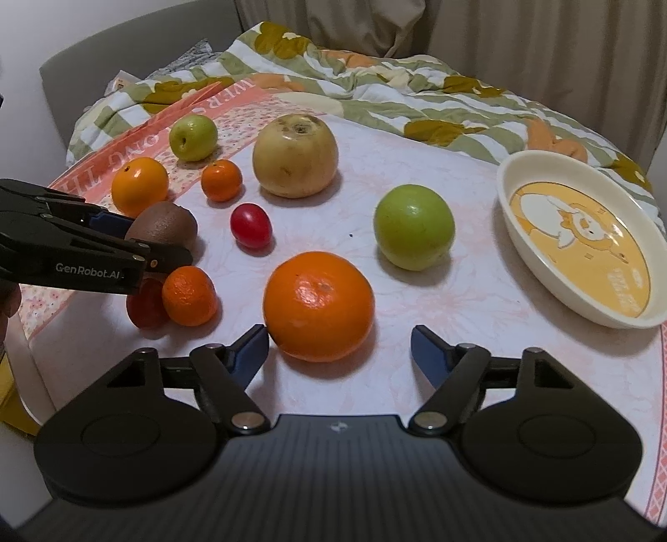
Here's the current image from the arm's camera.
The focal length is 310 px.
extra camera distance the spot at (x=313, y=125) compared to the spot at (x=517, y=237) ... 4.8 cm.
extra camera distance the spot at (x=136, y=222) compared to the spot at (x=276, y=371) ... 2.6 cm.
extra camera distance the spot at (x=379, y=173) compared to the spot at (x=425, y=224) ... 10.1 cm.
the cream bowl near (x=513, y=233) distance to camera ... 18.7 cm.
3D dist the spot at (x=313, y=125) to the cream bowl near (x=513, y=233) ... 16.9 cm.
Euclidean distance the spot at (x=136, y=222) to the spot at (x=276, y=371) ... 14.1 cm.
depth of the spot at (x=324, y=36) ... 118.7 cm.
